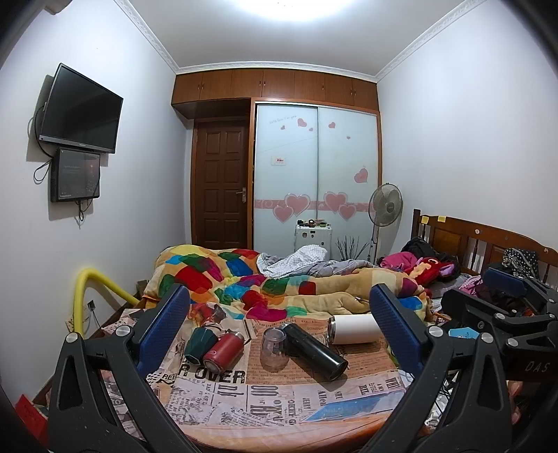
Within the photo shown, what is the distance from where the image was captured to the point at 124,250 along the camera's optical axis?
1.453 meters

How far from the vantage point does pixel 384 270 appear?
924 mm

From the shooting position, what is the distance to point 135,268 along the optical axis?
1.602 meters

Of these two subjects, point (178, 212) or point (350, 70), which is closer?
point (350, 70)

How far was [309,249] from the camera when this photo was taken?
1378 mm

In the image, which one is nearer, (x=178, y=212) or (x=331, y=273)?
(x=331, y=273)

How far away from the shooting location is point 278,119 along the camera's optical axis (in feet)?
7.397

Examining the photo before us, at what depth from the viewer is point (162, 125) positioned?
199.0 cm

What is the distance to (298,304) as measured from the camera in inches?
34.82

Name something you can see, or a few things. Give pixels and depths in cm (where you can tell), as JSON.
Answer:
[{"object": "white tumbler", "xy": [354, 329], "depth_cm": 48.3}, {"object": "dark green cup", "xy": [198, 343], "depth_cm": 43.6}, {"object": "colourful blanket", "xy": [243, 278], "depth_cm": 111.2}, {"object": "black flask", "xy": [314, 350], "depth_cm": 43.0}, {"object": "clear glass cup", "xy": [274, 348]}, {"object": "newspaper-print table", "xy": [279, 397], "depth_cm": 34.5}]

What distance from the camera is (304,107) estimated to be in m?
2.233

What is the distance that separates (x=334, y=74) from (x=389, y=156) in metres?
1.225

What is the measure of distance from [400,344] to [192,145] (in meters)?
3.273

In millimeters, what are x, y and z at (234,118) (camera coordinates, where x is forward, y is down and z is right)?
(2790, -1532, -652)

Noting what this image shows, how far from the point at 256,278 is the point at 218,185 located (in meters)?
2.152

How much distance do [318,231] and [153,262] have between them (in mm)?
1764

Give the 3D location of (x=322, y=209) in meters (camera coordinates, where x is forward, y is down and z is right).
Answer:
(2.412, -0.174, 0.487)

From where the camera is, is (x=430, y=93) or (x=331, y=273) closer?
(x=331, y=273)
